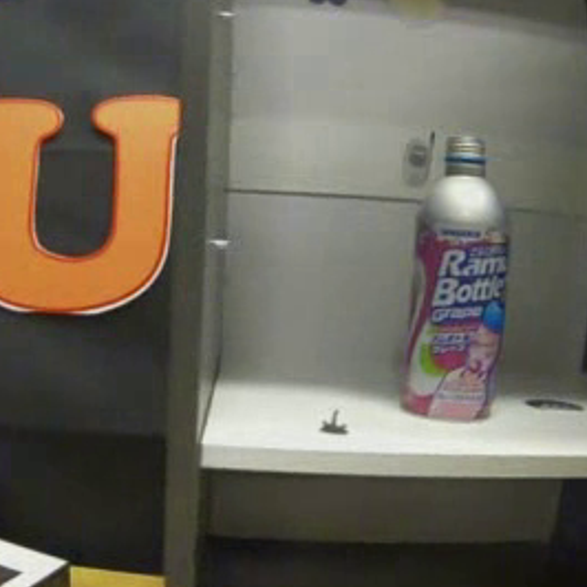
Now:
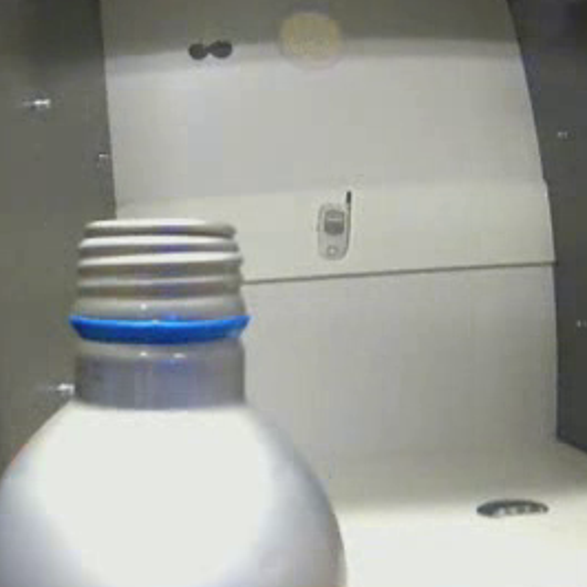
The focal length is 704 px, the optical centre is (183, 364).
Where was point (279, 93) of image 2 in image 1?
[383, 42]
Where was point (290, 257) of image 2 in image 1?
[379, 179]
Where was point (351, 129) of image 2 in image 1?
[443, 81]
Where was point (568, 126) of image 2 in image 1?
out of view
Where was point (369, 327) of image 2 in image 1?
hidden
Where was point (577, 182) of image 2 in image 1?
out of view
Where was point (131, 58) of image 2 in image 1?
out of view
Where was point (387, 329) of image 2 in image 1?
hidden
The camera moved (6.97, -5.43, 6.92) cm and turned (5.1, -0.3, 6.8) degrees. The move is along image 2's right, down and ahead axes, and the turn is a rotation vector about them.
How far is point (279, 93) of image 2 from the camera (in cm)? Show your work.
In image 1: (383, 42)
Lens distortion: too large to triangulate
Depth ~ 49.2 cm
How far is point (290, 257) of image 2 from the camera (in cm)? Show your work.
In image 1: (379, 179)
Lens distortion: too large to triangulate
Depth ~ 49.6 cm
